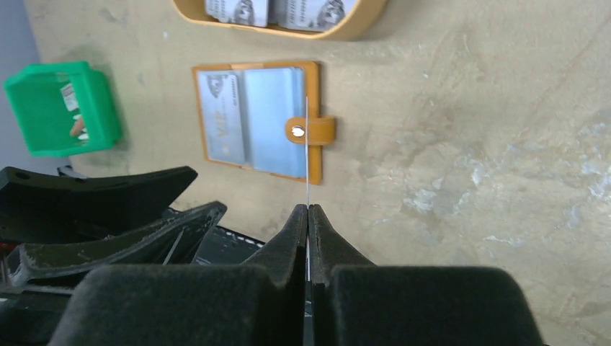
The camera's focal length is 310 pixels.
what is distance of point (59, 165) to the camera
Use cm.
67.4
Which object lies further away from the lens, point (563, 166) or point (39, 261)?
point (563, 166)
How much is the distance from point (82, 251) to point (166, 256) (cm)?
5.4
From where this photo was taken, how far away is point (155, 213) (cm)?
26.4
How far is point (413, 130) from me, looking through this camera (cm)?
22.2
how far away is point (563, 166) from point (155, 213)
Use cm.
29.2
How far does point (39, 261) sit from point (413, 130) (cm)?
23.0
